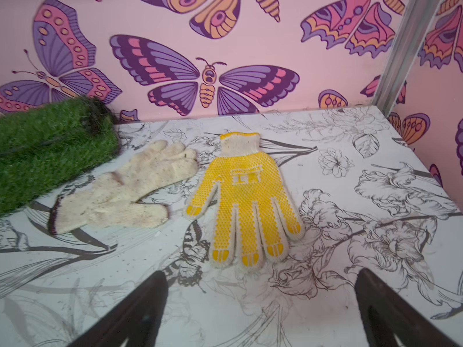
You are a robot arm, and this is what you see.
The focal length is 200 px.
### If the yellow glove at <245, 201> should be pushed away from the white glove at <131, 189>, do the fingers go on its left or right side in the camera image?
left

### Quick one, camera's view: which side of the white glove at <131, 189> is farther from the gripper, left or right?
left

